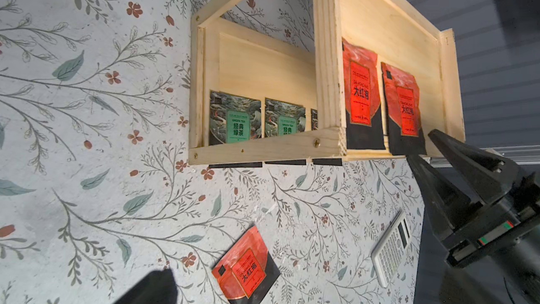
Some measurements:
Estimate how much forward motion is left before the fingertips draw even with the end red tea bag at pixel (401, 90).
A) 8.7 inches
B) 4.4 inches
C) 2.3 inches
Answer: A
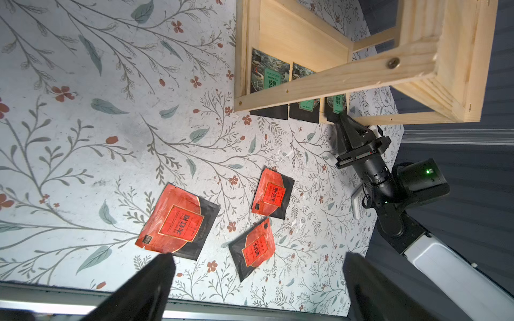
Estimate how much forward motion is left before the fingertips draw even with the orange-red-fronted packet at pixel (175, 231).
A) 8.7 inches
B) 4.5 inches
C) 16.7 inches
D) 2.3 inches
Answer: B
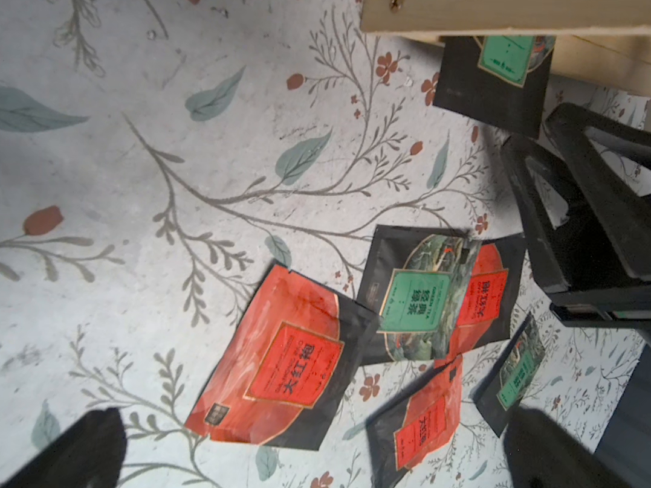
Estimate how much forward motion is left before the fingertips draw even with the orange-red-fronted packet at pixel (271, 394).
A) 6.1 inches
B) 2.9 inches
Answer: B
